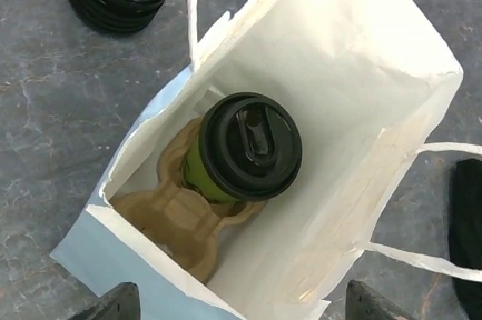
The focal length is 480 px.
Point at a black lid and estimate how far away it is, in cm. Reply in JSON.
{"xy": [251, 139], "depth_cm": 37.7}
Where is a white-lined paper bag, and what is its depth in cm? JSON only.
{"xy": [328, 45], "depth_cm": 33.6}
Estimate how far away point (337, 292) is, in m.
0.559
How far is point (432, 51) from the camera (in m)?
0.298
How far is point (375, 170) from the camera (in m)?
0.297
